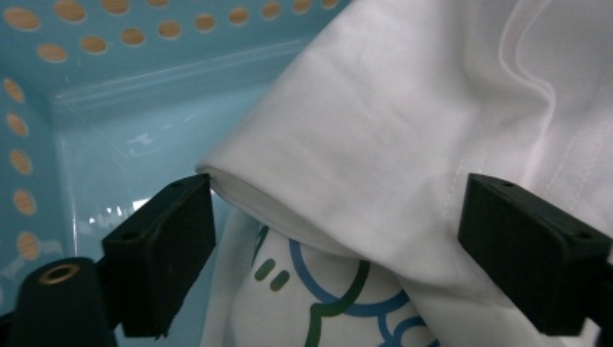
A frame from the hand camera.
Is the garment seen at 347,165 at less than 6 inches from the camera?
=> Yes.
What distance separates the surface at 116,122 from the camera in inches?
=> Around 5.5 inches.
Which one's nearer, the surface at 100,113 or the surface at 278,152?
=> The surface at 278,152.
Is the surface at 260,117 farther from the camera than the surface at 74,80, or is it the other way around?
=> The surface at 74,80.
Depth estimate for the surface at 405,227, please. (Unit: inches)
=> Around 3.7 inches.
How far does the surface at 341,223 lie from the point of view of this shot in inches?
=> Around 3.3 inches.
Between the surface at 100,113 and the surface at 341,223, what's the distance in inches?
=> Around 4.8 inches.
